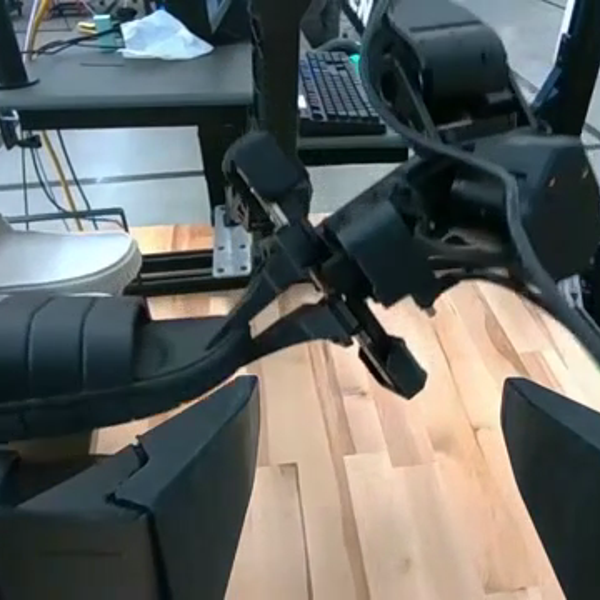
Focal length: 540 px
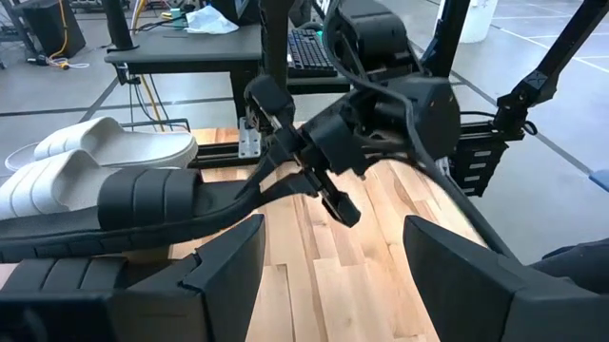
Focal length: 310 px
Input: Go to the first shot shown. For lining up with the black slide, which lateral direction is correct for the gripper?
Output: left
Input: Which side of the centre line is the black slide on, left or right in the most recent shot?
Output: left
